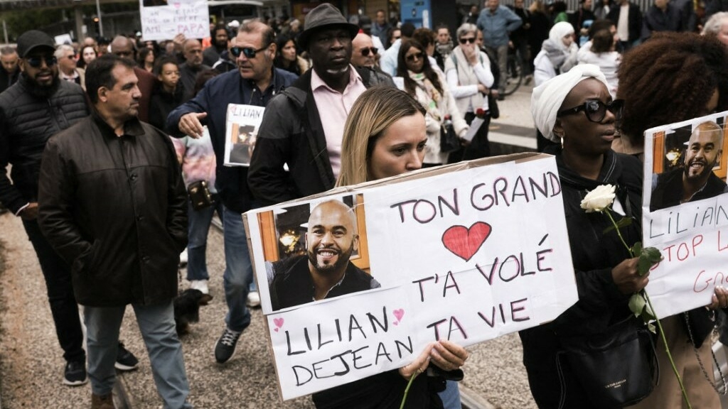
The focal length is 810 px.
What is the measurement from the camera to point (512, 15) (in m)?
15.6

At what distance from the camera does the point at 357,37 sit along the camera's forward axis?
6082 millimetres

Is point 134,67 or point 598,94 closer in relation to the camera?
point 598,94

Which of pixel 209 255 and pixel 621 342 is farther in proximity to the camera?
pixel 209 255

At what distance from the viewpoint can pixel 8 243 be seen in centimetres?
894

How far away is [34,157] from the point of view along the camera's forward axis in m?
4.80

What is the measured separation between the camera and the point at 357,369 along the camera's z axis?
230 centimetres

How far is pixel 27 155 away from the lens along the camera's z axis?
15.7 ft

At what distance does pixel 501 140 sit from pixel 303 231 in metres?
9.26

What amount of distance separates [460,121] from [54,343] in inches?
147

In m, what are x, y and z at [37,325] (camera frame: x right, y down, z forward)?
(-2.49, 0.92, 6.18)

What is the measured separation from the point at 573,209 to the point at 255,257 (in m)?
1.14

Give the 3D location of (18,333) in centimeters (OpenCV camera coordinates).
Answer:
(-257, 96, 602)

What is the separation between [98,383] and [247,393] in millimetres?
850

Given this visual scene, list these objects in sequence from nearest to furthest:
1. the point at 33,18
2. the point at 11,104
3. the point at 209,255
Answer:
the point at 11,104, the point at 209,255, the point at 33,18

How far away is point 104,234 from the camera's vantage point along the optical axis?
391 centimetres

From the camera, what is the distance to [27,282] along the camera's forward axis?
7414 mm

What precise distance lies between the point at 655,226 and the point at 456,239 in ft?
2.51

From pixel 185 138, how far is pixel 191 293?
4.82ft

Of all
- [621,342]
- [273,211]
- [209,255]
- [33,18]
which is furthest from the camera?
[33,18]

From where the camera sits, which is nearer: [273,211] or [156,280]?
[273,211]

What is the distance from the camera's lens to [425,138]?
2666mm

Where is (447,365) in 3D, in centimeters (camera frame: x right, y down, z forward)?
(24, 47, 236)
